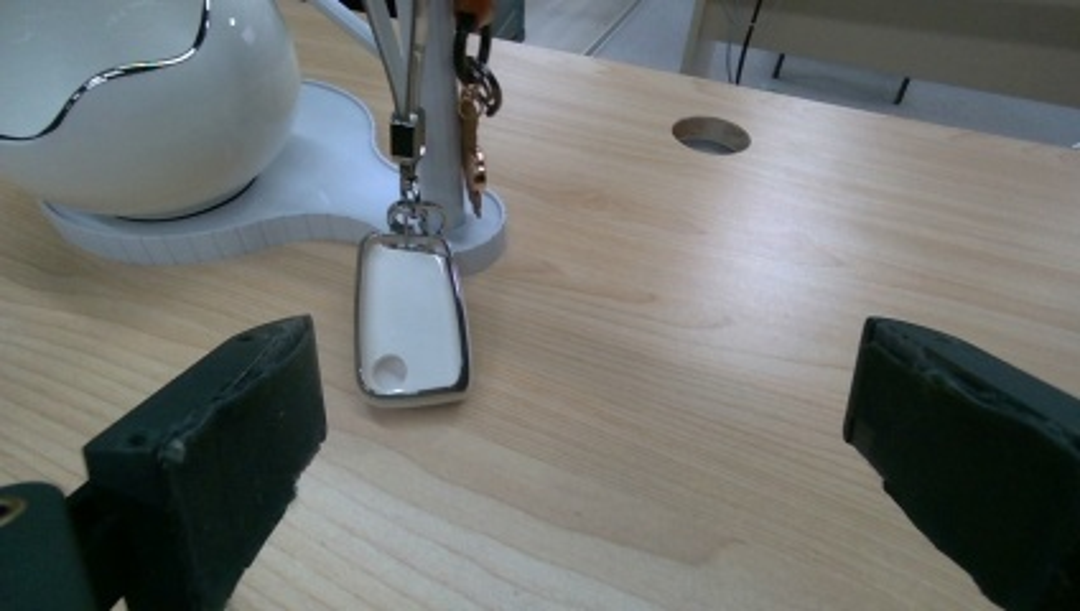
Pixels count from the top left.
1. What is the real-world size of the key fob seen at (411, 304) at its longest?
Around 6.6cm long.
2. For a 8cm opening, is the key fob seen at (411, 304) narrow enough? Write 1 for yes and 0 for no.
1
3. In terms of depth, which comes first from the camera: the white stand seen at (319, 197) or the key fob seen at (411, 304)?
The key fob is closest.
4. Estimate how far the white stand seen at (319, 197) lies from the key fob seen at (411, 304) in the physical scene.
~10.2cm
